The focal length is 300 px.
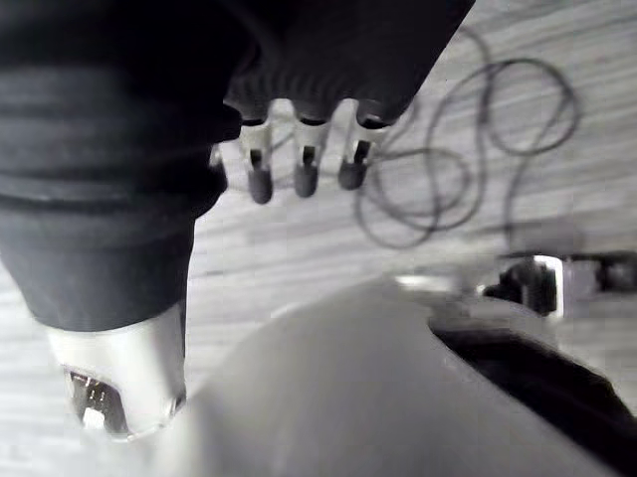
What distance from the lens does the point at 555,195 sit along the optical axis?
0.502 m

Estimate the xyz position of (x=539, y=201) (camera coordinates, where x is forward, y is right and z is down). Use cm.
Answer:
(50.7, 38.8, -8.3)

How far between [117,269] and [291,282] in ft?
1.917

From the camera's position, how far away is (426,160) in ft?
1.869

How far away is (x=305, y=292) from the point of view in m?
0.620

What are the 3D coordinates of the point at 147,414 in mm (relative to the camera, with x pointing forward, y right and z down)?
(79, -43, 44)

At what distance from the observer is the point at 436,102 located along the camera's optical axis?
576 mm

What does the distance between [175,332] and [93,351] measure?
1.6cm

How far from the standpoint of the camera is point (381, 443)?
2.89 inches

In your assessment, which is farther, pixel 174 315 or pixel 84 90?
pixel 174 315

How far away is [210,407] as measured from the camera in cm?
9.1

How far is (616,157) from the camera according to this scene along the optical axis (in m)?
0.486

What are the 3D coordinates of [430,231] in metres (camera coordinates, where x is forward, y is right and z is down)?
(0.555, 0.221, -0.036)

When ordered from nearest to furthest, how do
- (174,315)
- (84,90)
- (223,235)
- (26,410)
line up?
1. (84,90)
2. (174,315)
3. (223,235)
4. (26,410)

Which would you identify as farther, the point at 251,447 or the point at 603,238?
the point at 603,238

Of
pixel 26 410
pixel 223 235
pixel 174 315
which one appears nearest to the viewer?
pixel 174 315

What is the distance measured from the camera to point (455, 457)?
0.074 m

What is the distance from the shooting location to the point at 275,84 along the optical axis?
0.065m

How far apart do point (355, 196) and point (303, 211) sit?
0.115 metres

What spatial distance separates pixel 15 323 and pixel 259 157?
119.5 centimetres

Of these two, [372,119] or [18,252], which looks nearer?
[18,252]

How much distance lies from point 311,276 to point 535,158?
455mm

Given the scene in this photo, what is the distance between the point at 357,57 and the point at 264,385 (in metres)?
0.089
